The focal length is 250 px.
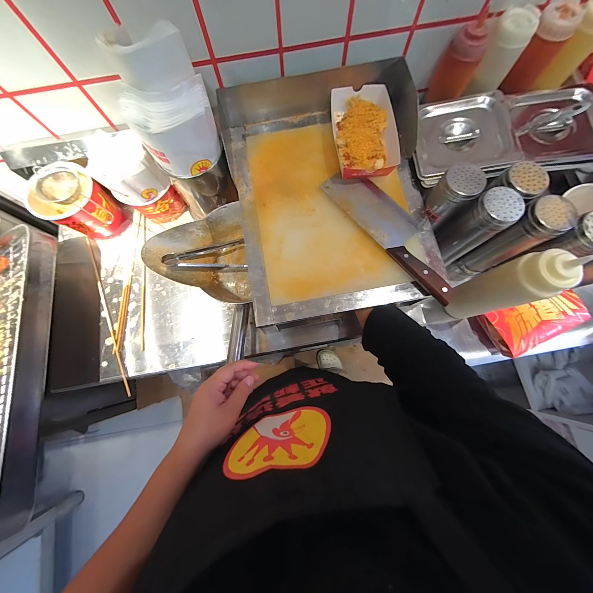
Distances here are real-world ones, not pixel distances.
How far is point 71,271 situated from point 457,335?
921 mm

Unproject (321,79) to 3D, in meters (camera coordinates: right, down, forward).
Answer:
(0.050, -0.432, 0.497)

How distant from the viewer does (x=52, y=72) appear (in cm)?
44.6

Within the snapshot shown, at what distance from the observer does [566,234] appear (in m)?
0.382

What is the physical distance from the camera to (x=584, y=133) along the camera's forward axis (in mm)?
450

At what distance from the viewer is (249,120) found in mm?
516

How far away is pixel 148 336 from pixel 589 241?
79.2 centimetres

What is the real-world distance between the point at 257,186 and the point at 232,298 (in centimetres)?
22.9

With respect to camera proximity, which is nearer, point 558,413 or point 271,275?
point 271,275

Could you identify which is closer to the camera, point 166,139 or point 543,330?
point 166,139

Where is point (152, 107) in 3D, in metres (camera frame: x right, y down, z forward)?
(-0.211, -0.276, 0.364)

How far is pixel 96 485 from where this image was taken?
1203 millimetres

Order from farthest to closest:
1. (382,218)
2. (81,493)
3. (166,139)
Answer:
(81,493) → (382,218) → (166,139)

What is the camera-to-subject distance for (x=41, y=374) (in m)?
0.427

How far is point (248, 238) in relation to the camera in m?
0.455

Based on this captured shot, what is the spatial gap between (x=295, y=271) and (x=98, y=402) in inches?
33.62

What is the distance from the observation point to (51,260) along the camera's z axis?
47.6 cm

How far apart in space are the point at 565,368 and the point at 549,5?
0.826 meters

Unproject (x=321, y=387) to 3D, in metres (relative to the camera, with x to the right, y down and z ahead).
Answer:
(0.039, 0.138, 0.381)

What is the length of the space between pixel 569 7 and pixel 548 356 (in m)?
0.789

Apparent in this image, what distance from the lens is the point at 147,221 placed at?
1.989 ft

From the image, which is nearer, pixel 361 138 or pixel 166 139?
pixel 166 139

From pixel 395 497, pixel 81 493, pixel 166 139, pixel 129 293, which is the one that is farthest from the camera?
pixel 81 493
